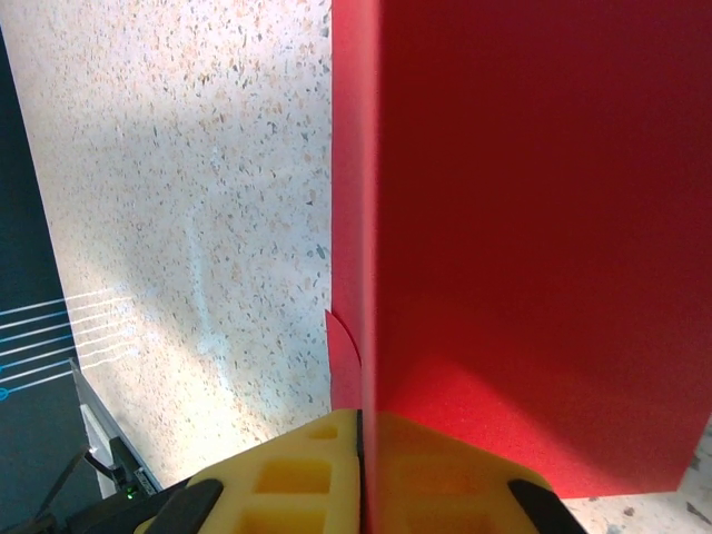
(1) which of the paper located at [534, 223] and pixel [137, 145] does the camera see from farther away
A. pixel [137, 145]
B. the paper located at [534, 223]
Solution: A
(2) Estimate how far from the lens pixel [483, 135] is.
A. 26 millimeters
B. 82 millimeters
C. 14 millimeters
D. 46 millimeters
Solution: B
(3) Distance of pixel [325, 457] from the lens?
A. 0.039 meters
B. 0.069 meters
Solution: B
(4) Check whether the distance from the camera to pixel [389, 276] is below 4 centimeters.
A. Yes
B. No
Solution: B
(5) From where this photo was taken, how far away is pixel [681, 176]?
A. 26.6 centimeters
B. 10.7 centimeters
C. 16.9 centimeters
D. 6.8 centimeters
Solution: D
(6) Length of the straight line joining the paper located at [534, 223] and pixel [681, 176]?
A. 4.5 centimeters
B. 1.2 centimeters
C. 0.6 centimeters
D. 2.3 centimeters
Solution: D
